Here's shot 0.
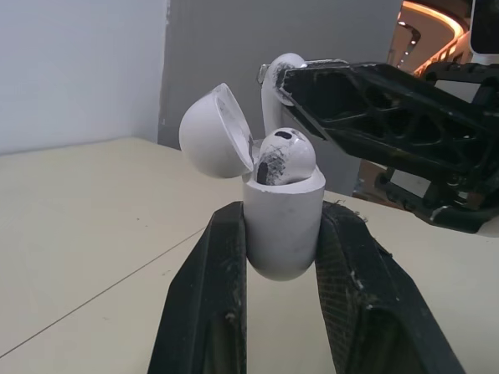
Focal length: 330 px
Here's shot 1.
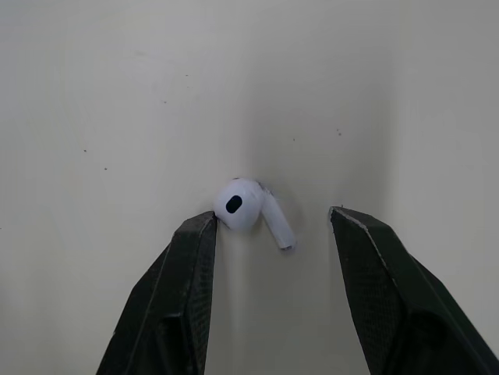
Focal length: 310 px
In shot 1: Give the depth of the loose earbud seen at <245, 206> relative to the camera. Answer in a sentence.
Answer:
The depth is 9.8 cm.
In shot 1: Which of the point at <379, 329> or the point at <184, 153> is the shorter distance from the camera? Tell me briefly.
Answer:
The point at <379, 329>.
